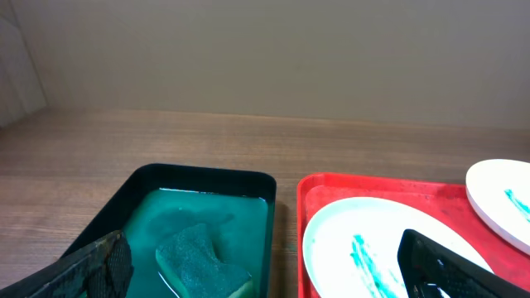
If the green sponge at (201, 277) were slid left in the camera's view with the gripper held still, would the two get closer?
no
To line up the gripper with the green sponge at (201, 277), which way, right or left, should the green sponge at (201, 277) be moved in the camera's view?
right
If the robot grabbed at the view's centre and missed the tray at (439, 199), on which side of the tray at (439, 199) did that attempt land, right or left?
left
